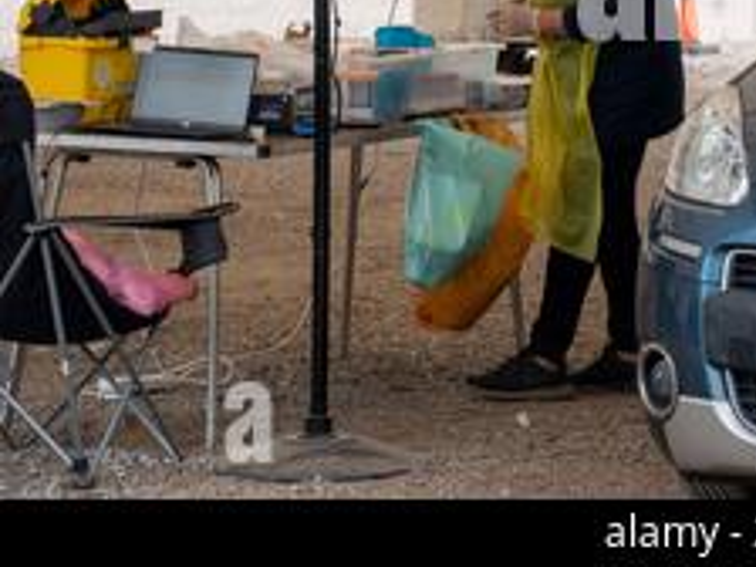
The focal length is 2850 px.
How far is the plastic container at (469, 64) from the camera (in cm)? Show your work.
Edge pixels: (432, 60), (496, 63)
Real size ~ 19.1 cm
Size in pixels = sqrt((496 - 432)**2 + (63 - 60)**2) = 64 px
Distance from the camera = focal length * real size / size in pixels = 2850 * 19.1 / 64 = 850.5 cm
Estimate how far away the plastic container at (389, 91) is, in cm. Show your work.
Edge pixels: (336, 70), (429, 70)
Real size ~ 26.2 cm
Size in pixels = 429 - 336 = 93 px
Distance from the camera = focal length * real size / size in pixels = 2850 * 26.2 / 93 = 802.9 cm
